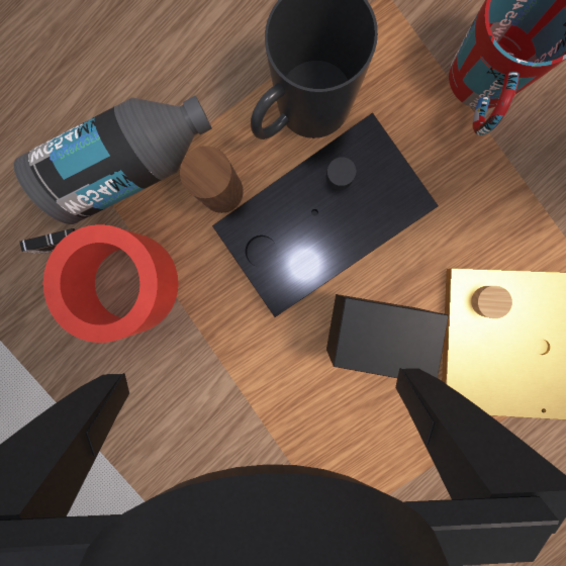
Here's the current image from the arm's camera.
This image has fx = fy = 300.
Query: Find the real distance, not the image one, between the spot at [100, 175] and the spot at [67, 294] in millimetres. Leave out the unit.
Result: 116
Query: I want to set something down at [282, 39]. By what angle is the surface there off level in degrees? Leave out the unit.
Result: 87
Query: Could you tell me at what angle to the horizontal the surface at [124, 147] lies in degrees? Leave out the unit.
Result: 26
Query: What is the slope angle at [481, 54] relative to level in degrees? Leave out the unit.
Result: 86
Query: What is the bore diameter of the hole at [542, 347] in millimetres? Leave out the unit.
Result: 16
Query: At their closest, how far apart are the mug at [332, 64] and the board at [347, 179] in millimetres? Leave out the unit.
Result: 9
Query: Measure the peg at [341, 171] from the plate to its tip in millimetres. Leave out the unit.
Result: 14
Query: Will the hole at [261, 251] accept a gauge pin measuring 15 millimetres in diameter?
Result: yes
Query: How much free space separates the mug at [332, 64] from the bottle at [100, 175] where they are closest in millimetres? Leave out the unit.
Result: 41
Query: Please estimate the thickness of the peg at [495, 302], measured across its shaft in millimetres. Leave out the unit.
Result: 32
